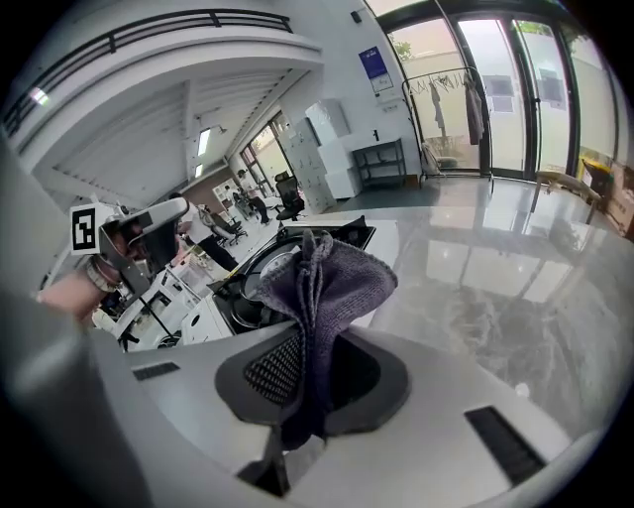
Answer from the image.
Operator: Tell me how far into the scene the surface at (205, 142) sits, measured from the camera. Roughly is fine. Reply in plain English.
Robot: The surface at (205, 142) has a depth from the camera of 218 centimetres.
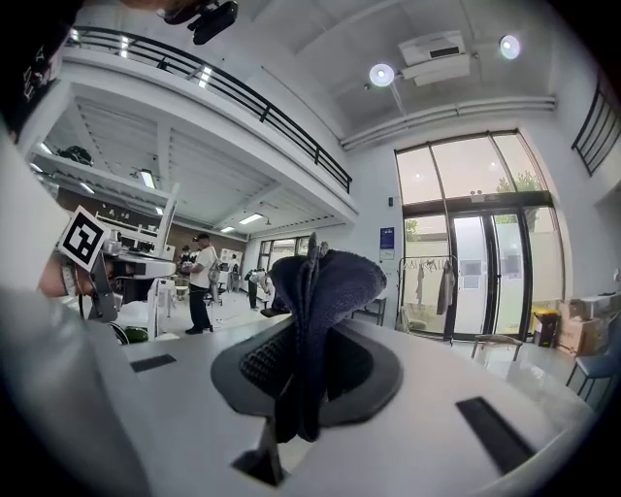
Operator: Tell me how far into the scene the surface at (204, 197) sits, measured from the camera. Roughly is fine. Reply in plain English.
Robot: The surface at (204, 197) has a depth from the camera of 318 centimetres.
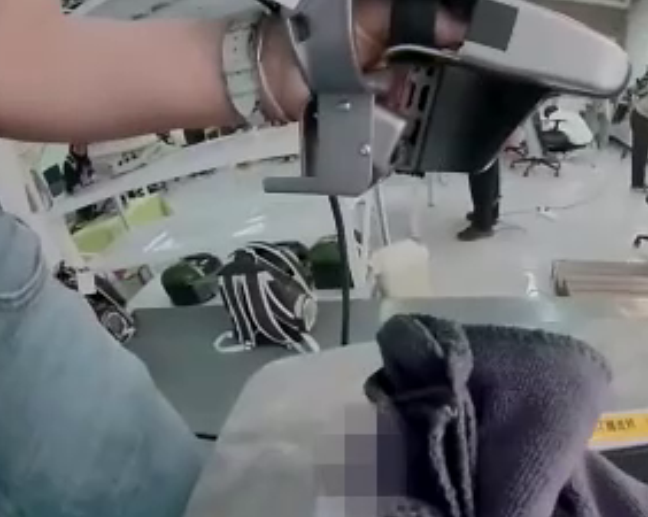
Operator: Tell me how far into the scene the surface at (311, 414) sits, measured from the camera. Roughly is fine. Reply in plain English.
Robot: The surface at (311, 414) has a depth from the camera of 27 centimetres.
